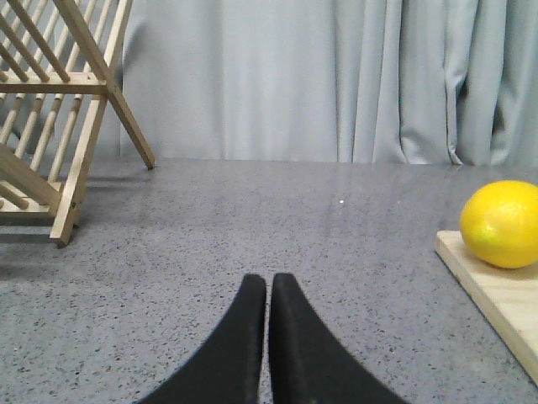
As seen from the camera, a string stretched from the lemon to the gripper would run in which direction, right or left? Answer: left
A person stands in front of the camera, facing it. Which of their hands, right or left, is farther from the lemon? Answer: right
